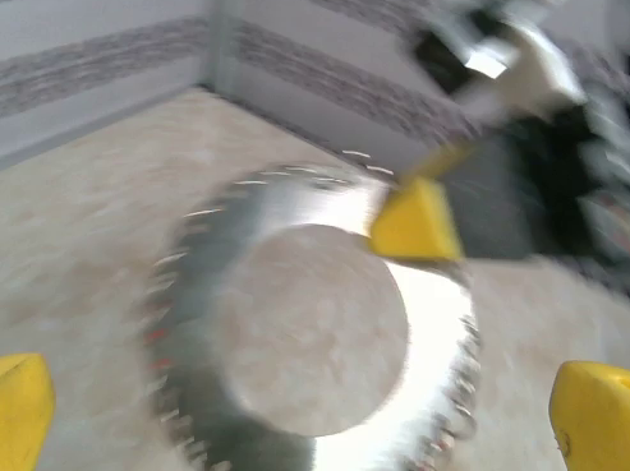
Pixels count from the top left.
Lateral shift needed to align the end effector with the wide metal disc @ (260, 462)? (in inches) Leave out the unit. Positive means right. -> -0.6
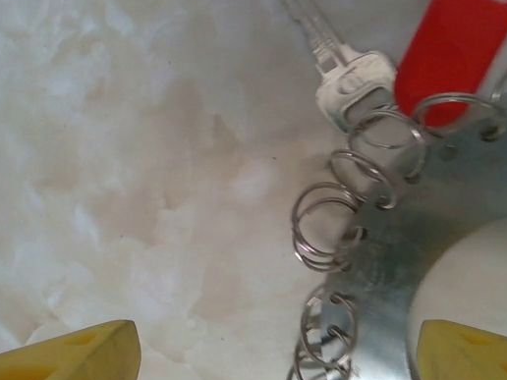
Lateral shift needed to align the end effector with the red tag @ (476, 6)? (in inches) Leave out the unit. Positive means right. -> 2.1
